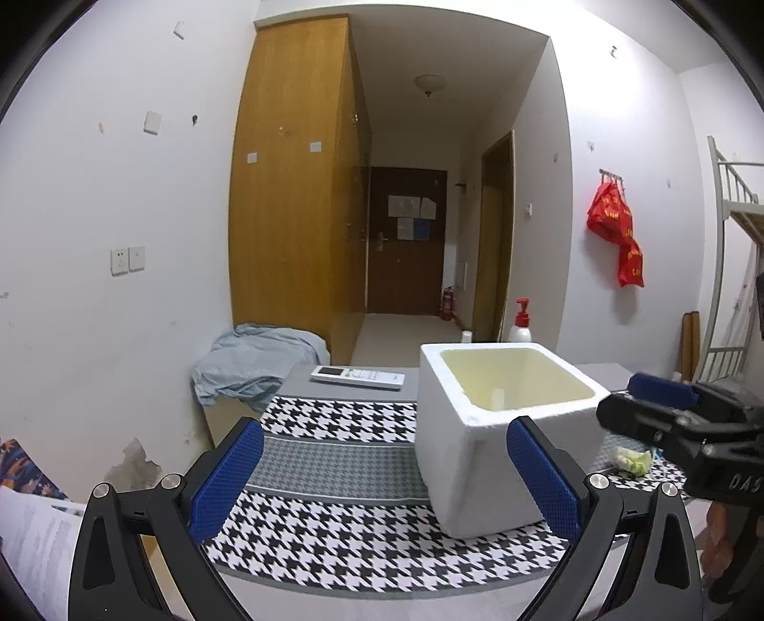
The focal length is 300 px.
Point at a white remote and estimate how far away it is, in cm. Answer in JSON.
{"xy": [358, 376], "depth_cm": 59.6}
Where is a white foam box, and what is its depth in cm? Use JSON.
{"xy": [478, 468], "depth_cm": 21.0}
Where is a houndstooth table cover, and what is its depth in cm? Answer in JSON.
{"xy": [334, 526], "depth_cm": 26.9}
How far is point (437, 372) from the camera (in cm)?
28.8
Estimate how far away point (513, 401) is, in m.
0.371
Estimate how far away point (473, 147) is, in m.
2.818
